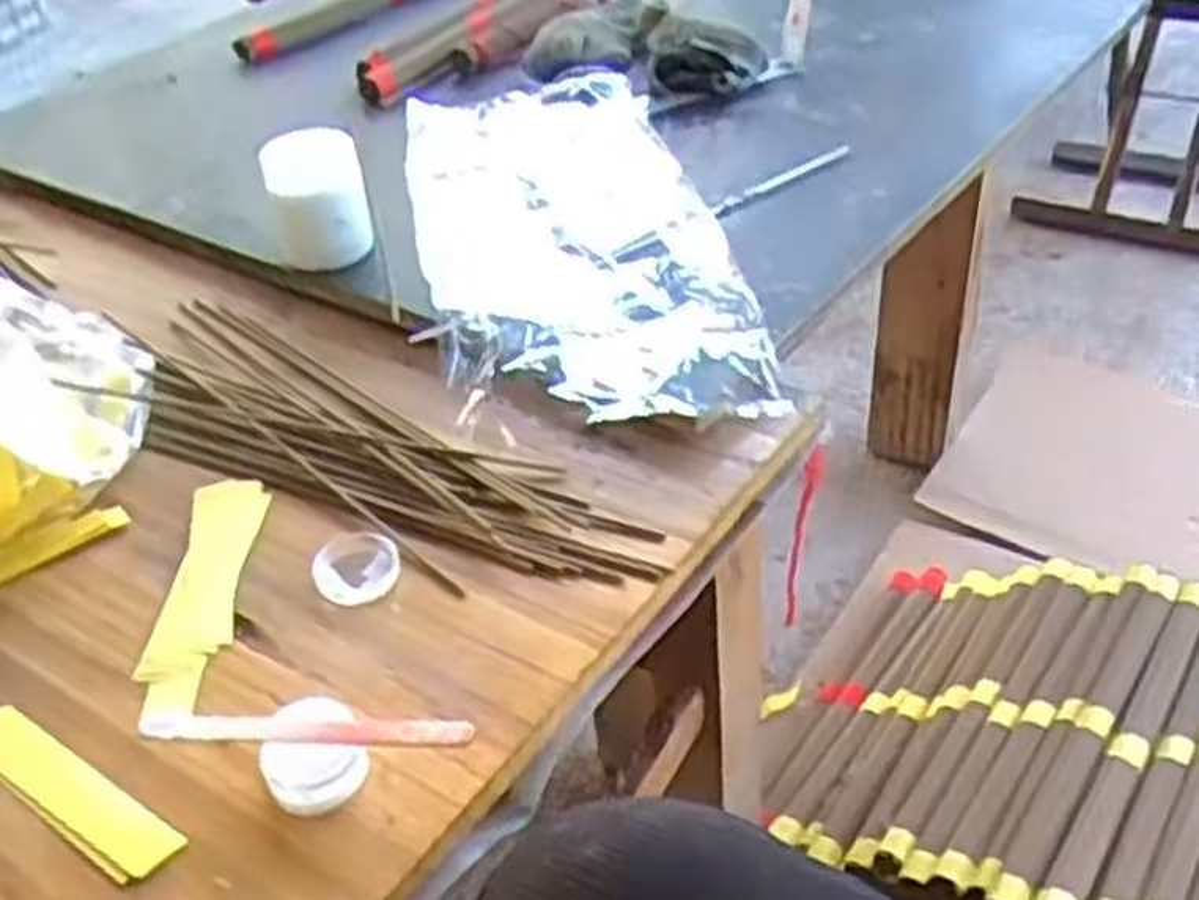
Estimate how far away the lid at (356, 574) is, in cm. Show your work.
Edges: (311, 568), (401, 568)
Physical size ≈ 4.1 cm
Size in pixels = 401 - 311 = 90 px
Focal length ≈ 1240 px
Distance = focal length * physical size / size in pixels = 1240 * 4.1 / 90 = 56.5 cm
